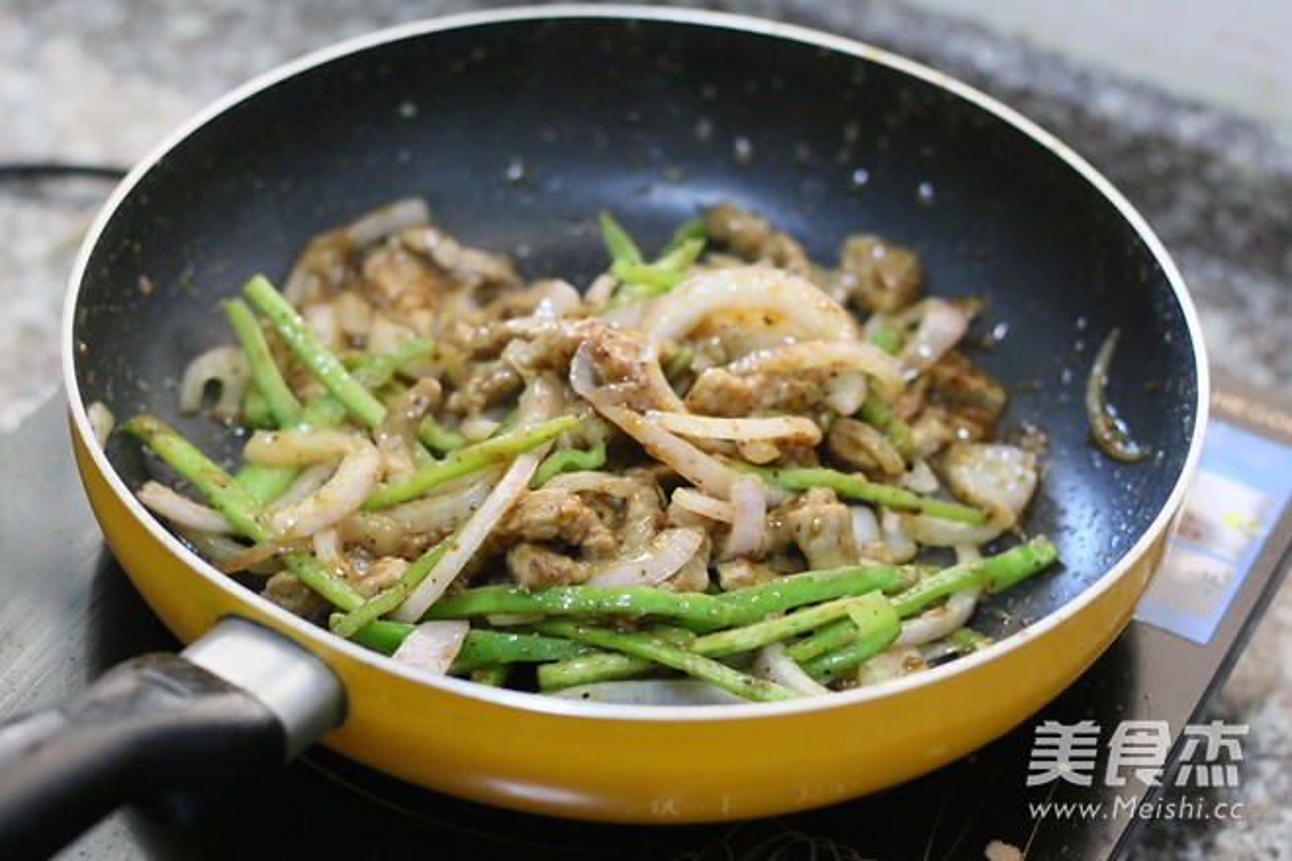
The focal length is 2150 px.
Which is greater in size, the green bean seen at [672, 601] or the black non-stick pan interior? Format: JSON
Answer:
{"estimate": "black non-stick pan interior"}
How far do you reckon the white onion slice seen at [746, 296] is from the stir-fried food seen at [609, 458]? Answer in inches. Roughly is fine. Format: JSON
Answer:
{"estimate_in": 2}
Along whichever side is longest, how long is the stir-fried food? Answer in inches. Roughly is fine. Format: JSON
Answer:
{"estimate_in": 8}
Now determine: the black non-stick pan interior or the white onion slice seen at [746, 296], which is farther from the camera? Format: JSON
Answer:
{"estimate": "black non-stick pan interior"}
